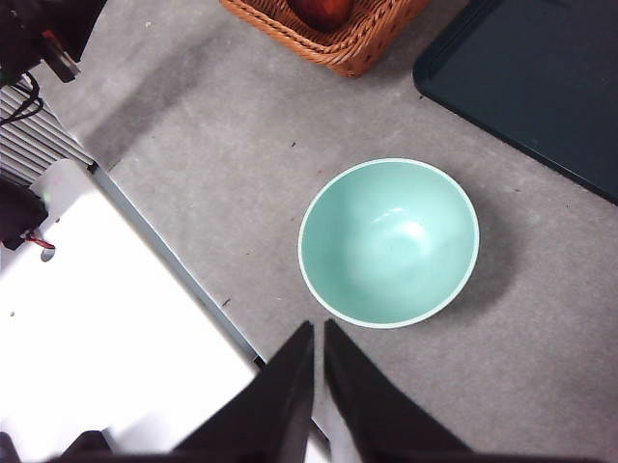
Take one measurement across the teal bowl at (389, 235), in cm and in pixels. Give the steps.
Physical size: about 12.4 cm
Edges: (298, 243), (478, 243)
Size in pixels = 478 - 298 = 180 px
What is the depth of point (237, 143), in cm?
43.4
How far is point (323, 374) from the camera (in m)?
0.325
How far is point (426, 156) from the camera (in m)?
0.362
